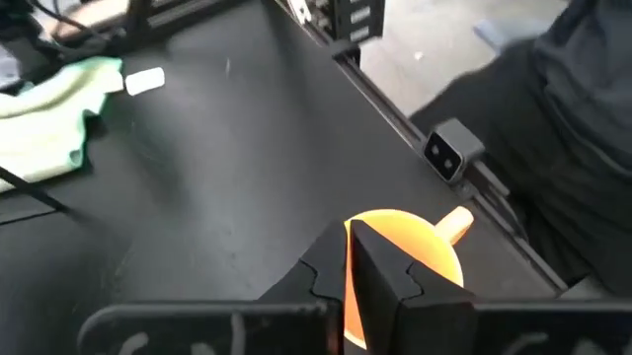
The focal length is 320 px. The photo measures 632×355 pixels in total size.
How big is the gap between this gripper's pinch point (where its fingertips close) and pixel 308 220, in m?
0.206

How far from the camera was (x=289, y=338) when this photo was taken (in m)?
0.036

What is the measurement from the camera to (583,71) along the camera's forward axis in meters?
0.509

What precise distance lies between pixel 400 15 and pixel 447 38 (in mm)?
322

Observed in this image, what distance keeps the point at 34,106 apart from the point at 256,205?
0.344 m

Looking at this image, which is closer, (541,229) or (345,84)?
(345,84)

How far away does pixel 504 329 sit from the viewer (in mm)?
36

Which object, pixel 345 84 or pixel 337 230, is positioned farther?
pixel 345 84

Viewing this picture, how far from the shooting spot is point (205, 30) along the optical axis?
0.492m

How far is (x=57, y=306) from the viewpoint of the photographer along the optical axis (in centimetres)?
30.1

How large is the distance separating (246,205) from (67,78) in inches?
13.39

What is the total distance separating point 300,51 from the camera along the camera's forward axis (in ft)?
1.449

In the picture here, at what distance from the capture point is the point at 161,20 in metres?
0.496

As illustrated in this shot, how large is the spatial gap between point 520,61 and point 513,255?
0.558 metres

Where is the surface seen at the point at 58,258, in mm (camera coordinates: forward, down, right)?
(327, 80, -268)

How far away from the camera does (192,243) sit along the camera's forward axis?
317mm

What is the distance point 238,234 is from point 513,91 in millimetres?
611

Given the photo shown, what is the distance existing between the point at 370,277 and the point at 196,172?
32.2 centimetres

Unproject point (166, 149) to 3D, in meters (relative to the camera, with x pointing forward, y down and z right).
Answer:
(0.382, -0.038, -0.183)

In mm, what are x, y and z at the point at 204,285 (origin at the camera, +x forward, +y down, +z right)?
(294, 97, -105)

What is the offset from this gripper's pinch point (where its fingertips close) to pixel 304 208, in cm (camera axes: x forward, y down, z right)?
(21.1, 0.9, -2.4)

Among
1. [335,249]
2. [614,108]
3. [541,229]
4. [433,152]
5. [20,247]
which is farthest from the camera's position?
[541,229]

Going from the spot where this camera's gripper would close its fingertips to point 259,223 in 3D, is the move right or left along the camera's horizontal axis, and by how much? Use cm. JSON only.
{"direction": "left", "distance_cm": 6.9}

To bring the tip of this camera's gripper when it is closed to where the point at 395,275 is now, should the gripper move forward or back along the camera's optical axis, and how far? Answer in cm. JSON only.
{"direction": "back", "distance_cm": 4.2}

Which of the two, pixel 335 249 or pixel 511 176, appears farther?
pixel 511 176

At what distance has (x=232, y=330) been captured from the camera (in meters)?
0.036

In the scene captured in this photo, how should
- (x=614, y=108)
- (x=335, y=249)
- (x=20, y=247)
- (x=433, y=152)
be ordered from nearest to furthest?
(x=335, y=249)
(x=433, y=152)
(x=20, y=247)
(x=614, y=108)
